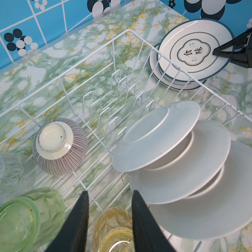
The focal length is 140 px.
Prompt: Does pointing the jaws straight at the green tumbler near (x=23, y=218) require an upward or a downward shift in the gripper camera image?
Response: Down, in the image.

Prompt: For the green tumbler near (x=23, y=218), what's the left/right correction for the gripper? Use millimeters.
Response: From here, 110 mm left.

Prompt: Would the hand remain short of the green tumbler near (x=23, y=218) following a 110 mm forward move along its axis?
Response: No

